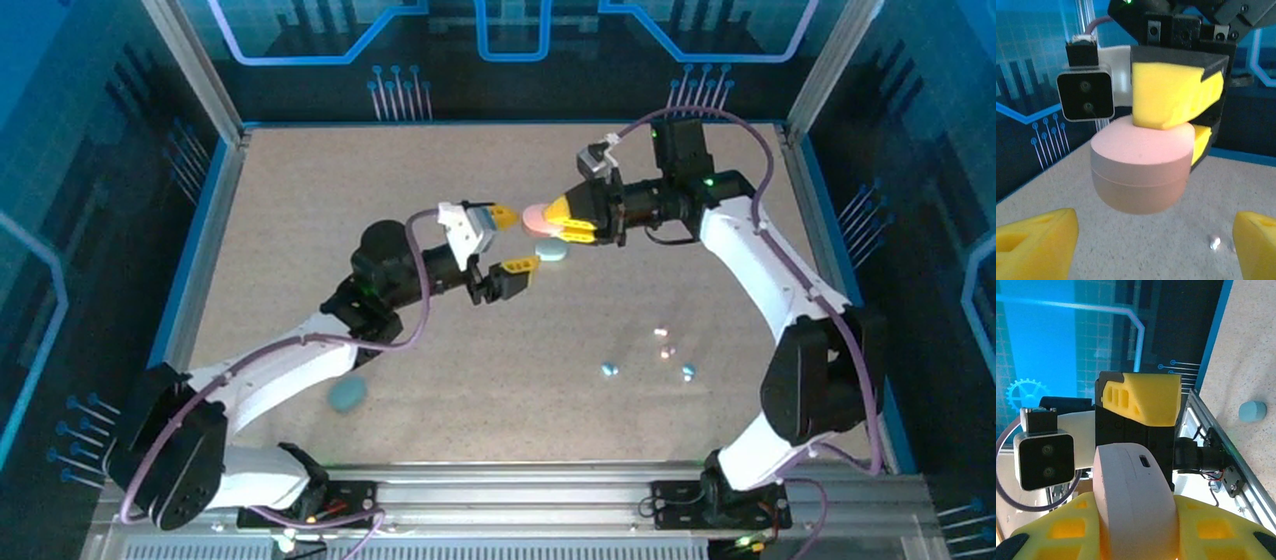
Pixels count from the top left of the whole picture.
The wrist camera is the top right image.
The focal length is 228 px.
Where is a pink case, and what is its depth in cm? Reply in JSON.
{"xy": [1139, 169], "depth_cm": 7.3}
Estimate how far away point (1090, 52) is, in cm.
17.2
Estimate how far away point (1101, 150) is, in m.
0.078
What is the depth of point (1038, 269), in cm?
6.3
